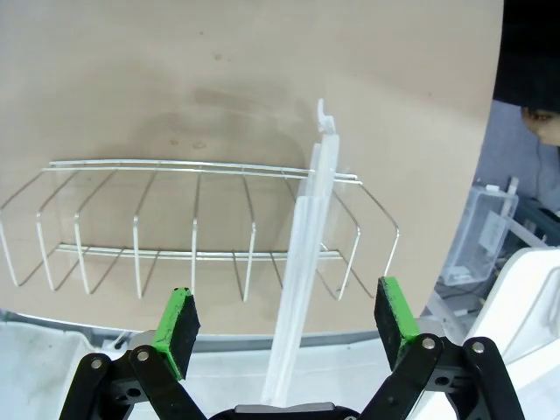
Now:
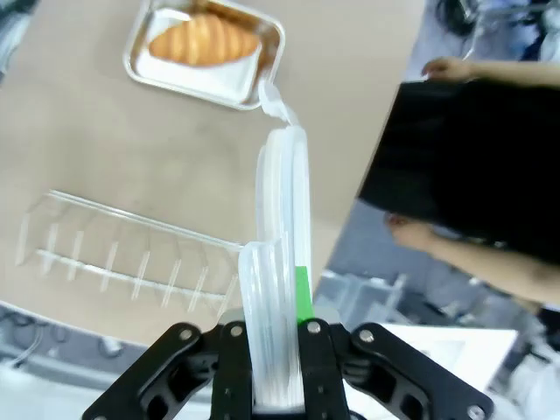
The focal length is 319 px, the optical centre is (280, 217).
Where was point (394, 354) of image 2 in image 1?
on the gripper
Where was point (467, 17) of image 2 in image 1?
out of view
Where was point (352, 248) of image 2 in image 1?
hidden
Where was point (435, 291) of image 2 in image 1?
[548, 194]
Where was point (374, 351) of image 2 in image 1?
on the gripper
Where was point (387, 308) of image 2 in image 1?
[503, 218]
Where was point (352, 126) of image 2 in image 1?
out of view
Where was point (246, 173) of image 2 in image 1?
[341, 59]
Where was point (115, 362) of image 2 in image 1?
hidden
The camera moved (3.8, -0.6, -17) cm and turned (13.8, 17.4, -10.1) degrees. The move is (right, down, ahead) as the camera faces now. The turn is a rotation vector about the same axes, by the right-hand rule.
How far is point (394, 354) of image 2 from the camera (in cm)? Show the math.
In image 1: it moves with the camera, so can't triangulate
Depth by eye: about 8.9 cm
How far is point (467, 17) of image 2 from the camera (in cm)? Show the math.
In image 1: out of view, so can't triangulate
Depth by eye: about 147.3 cm
